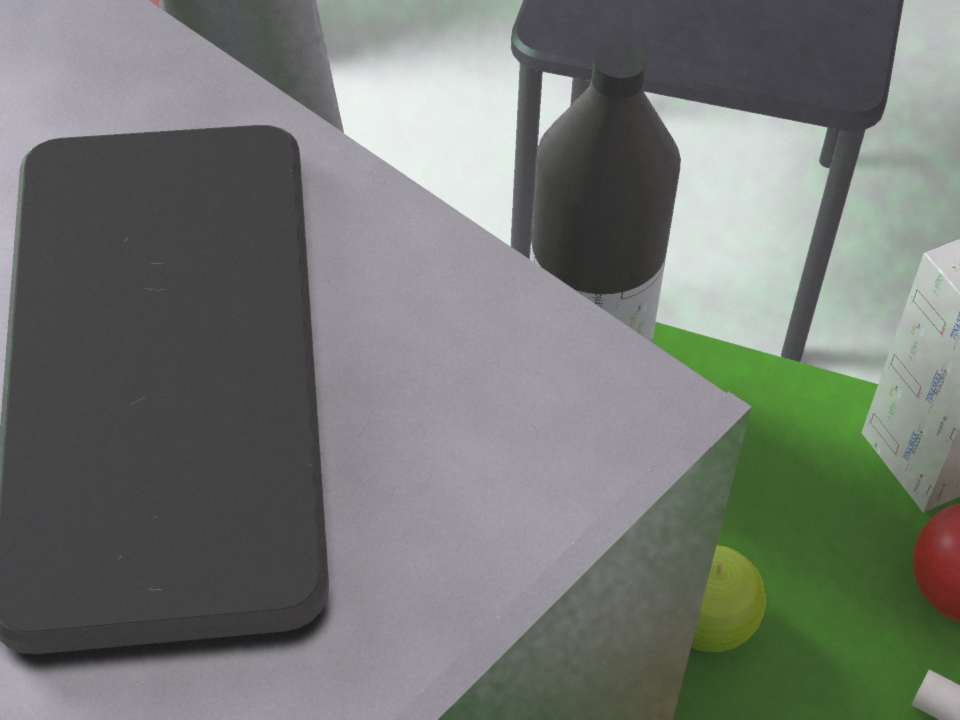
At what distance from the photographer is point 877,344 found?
2.26 metres

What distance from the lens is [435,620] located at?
0.37m

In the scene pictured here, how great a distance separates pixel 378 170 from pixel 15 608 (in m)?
0.16

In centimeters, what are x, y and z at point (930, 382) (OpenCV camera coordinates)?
(29.0, 1.4, 107.1)

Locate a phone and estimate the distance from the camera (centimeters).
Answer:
[159, 394], 40.0 centimeters

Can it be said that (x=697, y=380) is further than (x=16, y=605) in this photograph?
Yes

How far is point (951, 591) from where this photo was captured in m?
1.04

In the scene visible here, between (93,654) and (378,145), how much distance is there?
7.018ft

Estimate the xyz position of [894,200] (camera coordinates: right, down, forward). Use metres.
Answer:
(0.603, -0.232, 2.422)

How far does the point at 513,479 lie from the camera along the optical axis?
397mm

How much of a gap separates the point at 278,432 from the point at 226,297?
0.146 ft

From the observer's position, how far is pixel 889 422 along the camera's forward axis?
1.14 metres

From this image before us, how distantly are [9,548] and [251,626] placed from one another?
58 millimetres

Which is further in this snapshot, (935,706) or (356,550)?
(935,706)

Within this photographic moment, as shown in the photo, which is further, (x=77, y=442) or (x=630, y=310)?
(x=630, y=310)

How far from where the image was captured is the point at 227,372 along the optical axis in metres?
0.41

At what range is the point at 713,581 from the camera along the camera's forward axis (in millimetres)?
1030

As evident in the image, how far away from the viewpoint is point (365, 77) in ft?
8.40
